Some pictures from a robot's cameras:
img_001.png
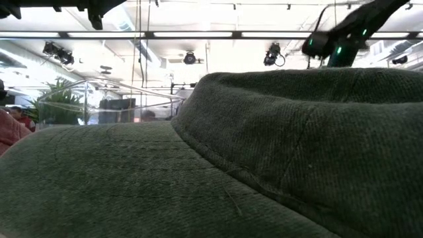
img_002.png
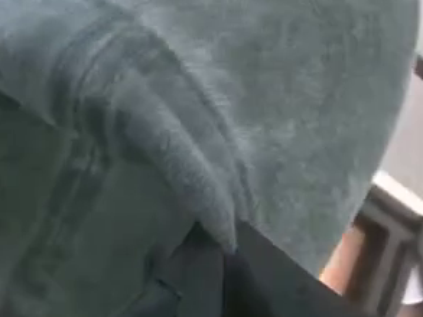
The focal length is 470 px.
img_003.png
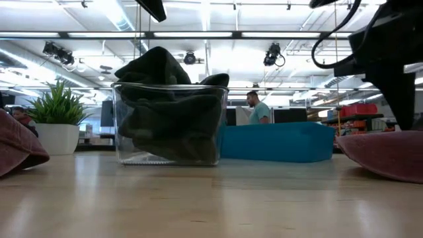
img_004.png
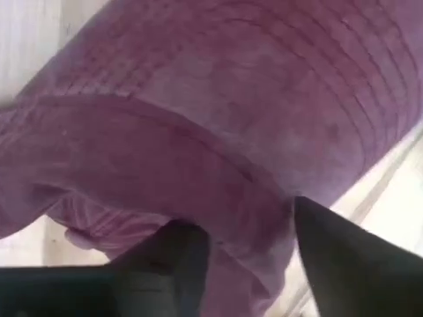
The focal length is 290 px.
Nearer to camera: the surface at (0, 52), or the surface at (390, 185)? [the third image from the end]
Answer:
the surface at (0, 52)
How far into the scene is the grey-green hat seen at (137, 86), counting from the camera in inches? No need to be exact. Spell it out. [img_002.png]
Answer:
four inches
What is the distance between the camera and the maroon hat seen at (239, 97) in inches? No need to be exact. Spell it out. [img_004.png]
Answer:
four inches
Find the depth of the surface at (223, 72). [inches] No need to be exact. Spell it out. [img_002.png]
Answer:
five inches
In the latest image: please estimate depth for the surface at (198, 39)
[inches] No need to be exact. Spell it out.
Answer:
four inches
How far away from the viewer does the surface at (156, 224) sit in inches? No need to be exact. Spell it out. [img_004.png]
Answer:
four inches
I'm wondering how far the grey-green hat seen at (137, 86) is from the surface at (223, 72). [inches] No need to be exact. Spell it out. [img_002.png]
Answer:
one inch
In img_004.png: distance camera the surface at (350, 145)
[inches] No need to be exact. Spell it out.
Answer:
five inches
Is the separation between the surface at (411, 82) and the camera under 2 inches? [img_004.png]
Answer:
no
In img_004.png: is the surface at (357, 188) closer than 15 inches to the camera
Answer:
yes
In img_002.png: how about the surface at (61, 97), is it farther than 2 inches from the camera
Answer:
yes
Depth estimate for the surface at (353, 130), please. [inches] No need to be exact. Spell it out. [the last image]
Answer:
five inches
